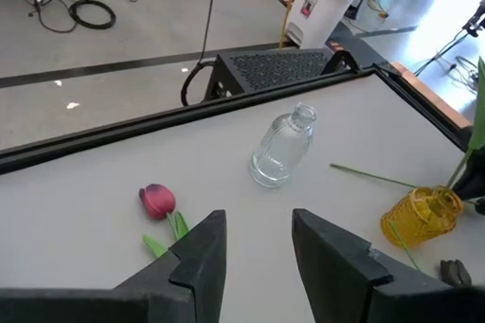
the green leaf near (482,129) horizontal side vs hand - right
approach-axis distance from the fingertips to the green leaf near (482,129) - 23 centimetres
